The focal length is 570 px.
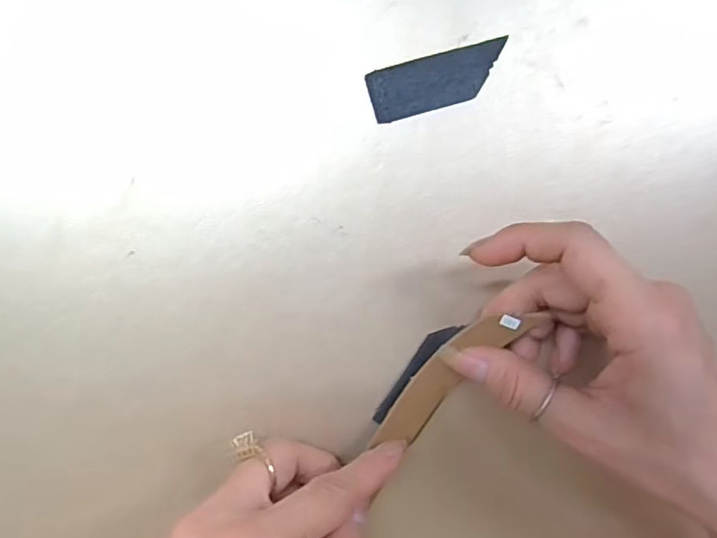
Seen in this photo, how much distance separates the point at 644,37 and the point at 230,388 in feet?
0.826

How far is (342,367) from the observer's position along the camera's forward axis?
0.832ft

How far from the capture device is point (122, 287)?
0.236 metres

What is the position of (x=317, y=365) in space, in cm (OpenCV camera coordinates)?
(-1.8, 4.3, 25.2)

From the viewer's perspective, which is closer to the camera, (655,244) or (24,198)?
(24,198)

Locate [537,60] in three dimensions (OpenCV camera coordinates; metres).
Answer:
(0.082, -0.095, 0.257)

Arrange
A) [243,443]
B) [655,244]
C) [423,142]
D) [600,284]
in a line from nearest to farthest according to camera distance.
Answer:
[600,284]
[243,443]
[423,142]
[655,244]

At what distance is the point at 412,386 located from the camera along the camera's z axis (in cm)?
25.1

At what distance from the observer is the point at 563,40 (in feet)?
0.851

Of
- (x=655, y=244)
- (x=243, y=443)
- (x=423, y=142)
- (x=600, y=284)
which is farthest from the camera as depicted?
(x=655, y=244)

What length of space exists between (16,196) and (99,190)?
3.2cm

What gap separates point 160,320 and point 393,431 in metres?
0.110

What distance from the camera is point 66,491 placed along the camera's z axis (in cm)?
24.0

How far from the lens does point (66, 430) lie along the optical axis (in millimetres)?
238

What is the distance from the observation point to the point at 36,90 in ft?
0.748

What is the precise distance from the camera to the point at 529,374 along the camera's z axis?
0.224m

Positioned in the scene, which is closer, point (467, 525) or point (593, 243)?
point (593, 243)

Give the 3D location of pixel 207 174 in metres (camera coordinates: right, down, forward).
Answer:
(-0.064, -0.040, 0.240)

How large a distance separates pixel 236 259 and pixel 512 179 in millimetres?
129

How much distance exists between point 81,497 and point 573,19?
0.304 m

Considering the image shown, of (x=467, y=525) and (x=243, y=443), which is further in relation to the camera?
(x=467, y=525)

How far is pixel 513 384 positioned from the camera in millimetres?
225

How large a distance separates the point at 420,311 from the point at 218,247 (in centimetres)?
9.3
